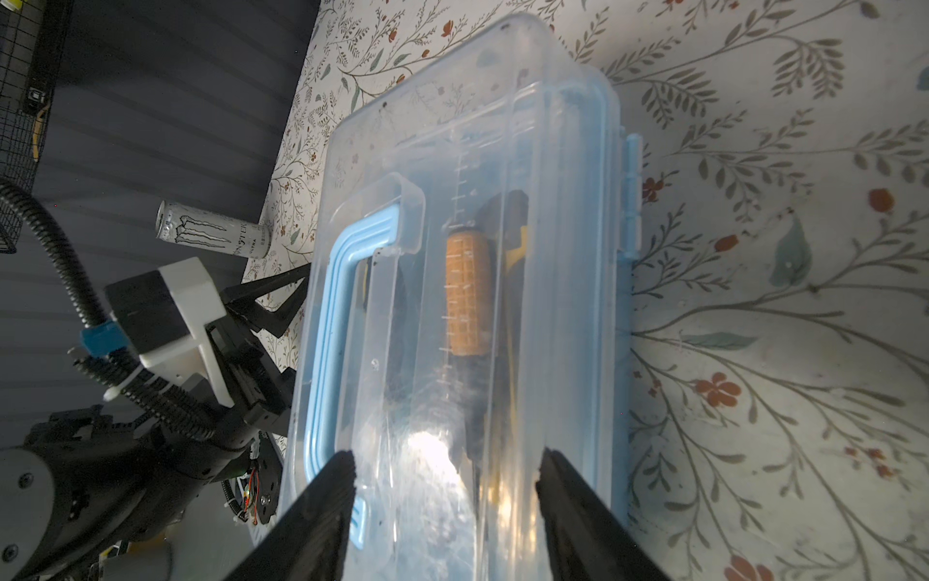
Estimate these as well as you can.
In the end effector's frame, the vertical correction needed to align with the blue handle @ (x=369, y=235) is 0.04m up.
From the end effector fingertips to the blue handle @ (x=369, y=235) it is 0.09m.
